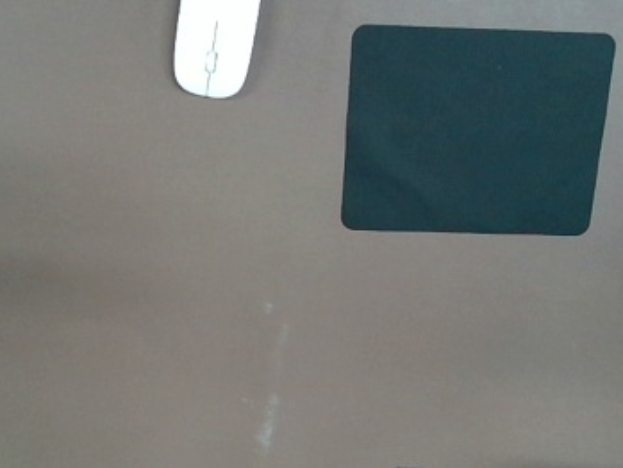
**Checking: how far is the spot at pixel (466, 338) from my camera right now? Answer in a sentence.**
Along the camera's viewing axis, the spot at pixel (466, 338) is 61.3 centimeters out.

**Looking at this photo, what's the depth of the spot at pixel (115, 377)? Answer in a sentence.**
From the viewpoint of this photo, the spot at pixel (115, 377) is 58.5 centimeters away.

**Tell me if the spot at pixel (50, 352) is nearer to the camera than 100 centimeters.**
Yes.

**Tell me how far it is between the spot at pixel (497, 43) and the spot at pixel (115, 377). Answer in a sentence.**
The spot at pixel (497, 43) and the spot at pixel (115, 377) are 41.6 centimeters apart.

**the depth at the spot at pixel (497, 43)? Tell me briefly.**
The depth of the spot at pixel (497, 43) is 55.3 centimeters.

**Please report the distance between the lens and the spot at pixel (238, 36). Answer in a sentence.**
The camera's distance to the spot at pixel (238, 36) comes out to 51.2 centimeters.

